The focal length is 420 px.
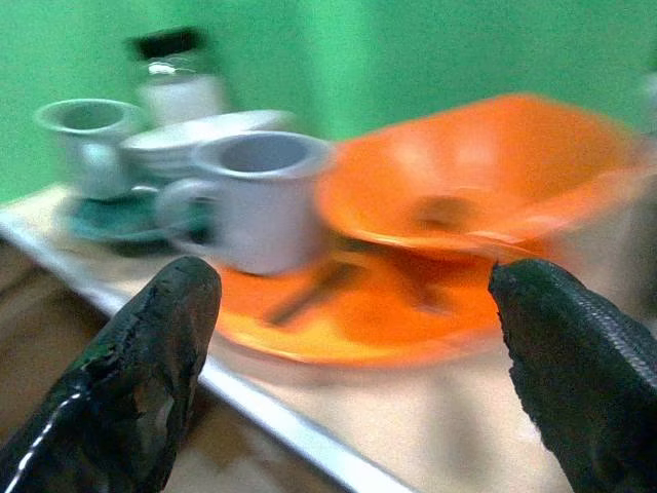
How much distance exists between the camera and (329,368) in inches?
9.06

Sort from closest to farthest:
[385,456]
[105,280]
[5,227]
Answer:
1. [385,456]
2. [105,280]
3. [5,227]

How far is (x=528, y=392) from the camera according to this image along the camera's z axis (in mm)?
85

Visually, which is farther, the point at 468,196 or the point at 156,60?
the point at 156,60

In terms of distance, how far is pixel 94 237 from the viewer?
37.6cm

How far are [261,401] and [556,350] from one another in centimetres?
18.0

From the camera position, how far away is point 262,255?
27.9cm

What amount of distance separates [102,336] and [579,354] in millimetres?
77

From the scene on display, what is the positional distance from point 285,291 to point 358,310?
55 mm

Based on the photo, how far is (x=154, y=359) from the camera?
67 mm

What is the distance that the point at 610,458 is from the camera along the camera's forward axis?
63mm

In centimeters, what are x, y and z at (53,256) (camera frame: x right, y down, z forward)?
(-27.1, 1.2, 40.7)

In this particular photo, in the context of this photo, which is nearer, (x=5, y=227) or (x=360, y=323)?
(x=360, y=323)

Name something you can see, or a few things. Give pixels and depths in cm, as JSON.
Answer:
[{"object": "grey mug", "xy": [257, 195], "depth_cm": 25.3}]

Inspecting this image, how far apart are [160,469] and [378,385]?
0.161 m

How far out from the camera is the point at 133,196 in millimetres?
416

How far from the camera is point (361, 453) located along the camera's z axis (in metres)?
0.188

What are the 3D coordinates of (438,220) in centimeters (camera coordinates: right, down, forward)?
(8.3, -1.7, 31.3)
